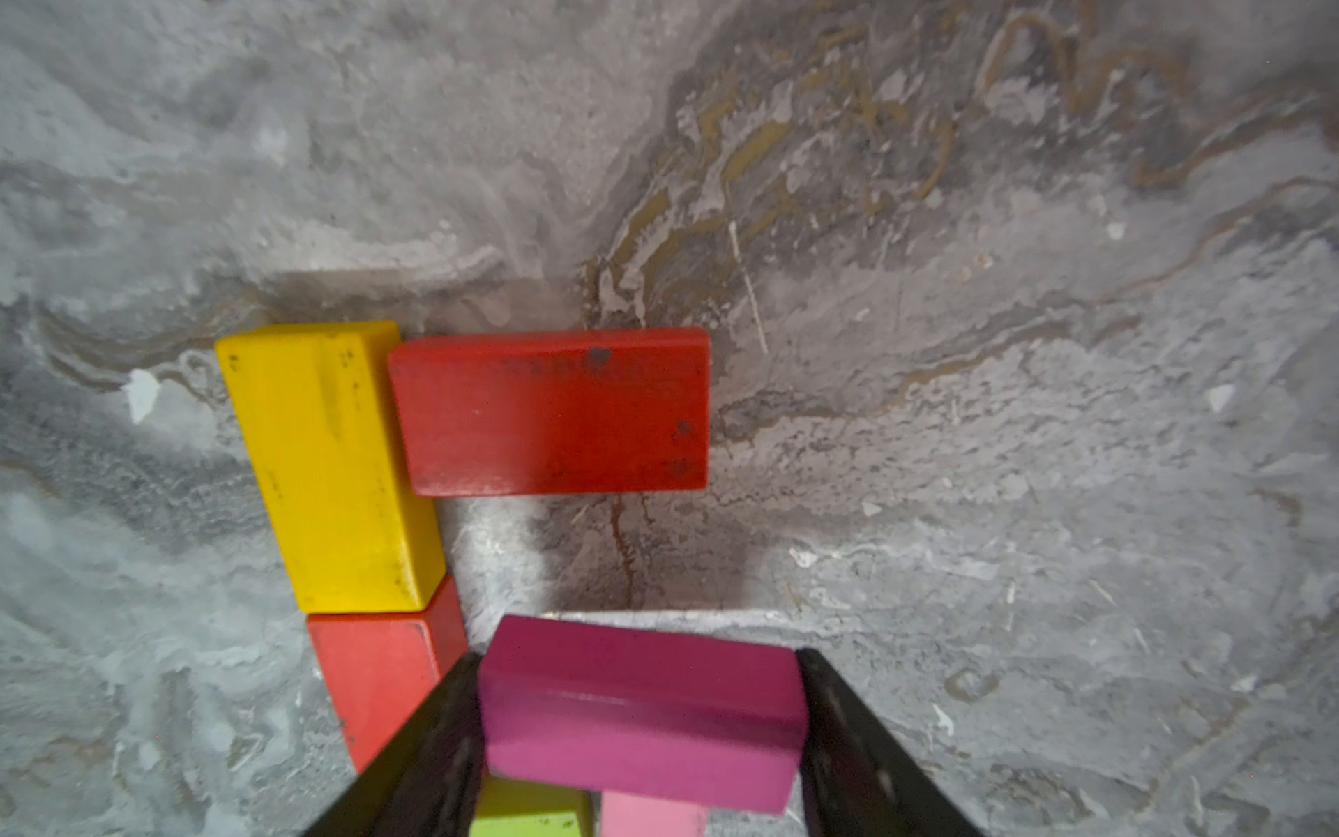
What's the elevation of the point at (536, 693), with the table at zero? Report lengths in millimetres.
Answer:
37 mm
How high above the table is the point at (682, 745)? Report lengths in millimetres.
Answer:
39 mm
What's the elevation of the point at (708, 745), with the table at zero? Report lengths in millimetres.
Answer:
39 mm
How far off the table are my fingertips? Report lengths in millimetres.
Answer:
27 mm
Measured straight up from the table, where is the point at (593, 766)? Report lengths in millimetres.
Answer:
37 mm
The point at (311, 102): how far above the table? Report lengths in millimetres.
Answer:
0 mm
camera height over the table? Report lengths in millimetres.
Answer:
101 mm
